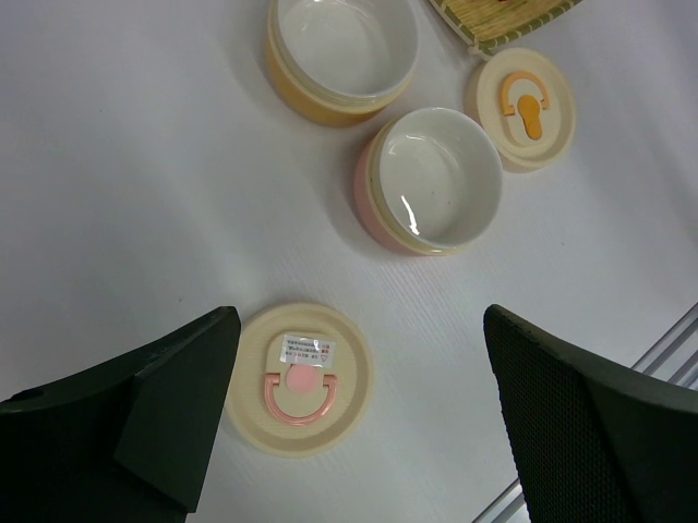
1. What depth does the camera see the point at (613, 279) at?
445 millimetres
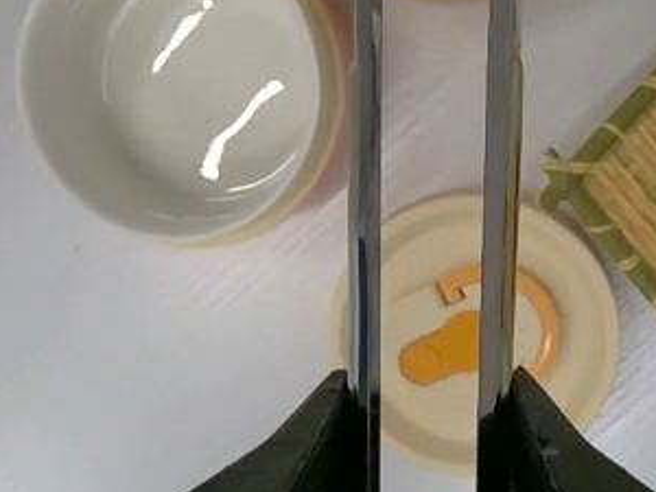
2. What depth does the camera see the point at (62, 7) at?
314 millimetres
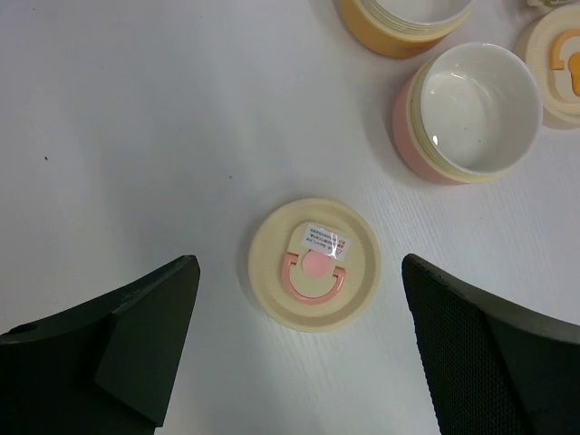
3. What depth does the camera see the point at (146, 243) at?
301 millimetres
